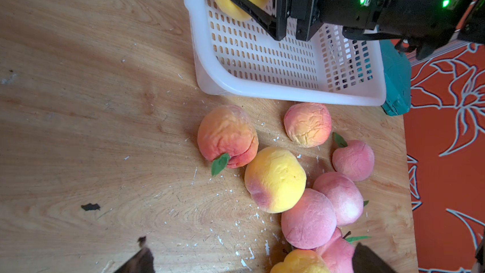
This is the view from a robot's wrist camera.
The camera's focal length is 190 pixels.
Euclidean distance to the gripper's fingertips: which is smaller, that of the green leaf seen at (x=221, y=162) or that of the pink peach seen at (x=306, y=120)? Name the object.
The green leaf.
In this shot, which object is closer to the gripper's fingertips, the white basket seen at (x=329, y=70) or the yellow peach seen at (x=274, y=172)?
The yellow peach.
